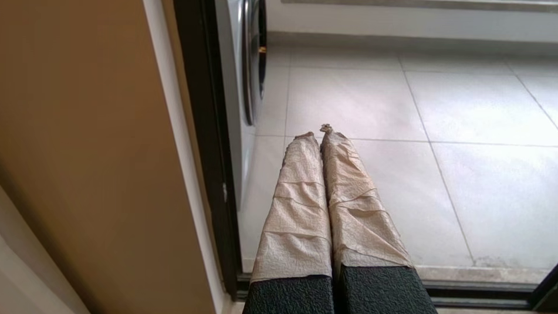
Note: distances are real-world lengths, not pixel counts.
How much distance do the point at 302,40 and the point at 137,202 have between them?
168.2 centimetres

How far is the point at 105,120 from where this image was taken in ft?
1.623

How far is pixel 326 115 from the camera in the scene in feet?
5.326

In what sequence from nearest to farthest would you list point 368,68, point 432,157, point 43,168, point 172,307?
point 43,168 < point 172,307 < point 432,157 < point 368,68

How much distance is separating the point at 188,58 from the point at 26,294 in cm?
44.6

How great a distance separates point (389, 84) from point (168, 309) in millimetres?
1384

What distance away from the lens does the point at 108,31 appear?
41.6 cm

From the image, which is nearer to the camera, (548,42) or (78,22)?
(78,22)

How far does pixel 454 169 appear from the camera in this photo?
1.370 meters

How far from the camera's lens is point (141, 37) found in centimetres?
42.0

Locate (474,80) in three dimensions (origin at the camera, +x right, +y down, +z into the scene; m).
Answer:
(0.923, -0.363, 1.807)

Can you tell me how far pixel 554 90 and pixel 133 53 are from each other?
1.949 meters

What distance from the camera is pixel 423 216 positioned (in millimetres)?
1211

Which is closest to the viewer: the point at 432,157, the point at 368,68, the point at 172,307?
the point at 172,307

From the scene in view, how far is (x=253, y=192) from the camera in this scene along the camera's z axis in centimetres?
129.8

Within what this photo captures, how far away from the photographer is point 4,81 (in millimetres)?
465

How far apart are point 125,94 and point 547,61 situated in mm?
2181

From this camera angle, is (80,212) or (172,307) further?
(172,307)

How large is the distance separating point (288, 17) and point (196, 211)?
5.358 ft

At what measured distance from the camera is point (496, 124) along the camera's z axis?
1562 mm

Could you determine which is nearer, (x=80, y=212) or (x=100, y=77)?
(x=100, y=77)

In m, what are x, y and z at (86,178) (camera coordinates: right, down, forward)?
(-0.283, 0.031, 0.568)

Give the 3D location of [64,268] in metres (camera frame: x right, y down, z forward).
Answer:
(-0.418, 0.217, 0.746)
